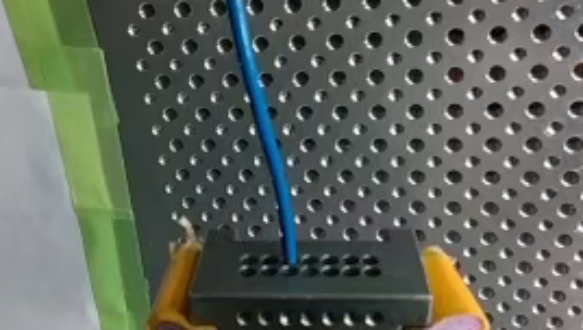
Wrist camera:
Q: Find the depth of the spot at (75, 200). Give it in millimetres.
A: I'd say 426 mm.
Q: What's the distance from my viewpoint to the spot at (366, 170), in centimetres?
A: That's 37.1 cm.
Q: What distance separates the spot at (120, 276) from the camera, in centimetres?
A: Approximately 45.1 cm.
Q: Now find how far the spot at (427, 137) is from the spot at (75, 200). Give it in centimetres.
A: Just about 22.9 cm.
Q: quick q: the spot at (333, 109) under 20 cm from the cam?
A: no
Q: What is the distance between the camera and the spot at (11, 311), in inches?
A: It's about 19.8 in away.
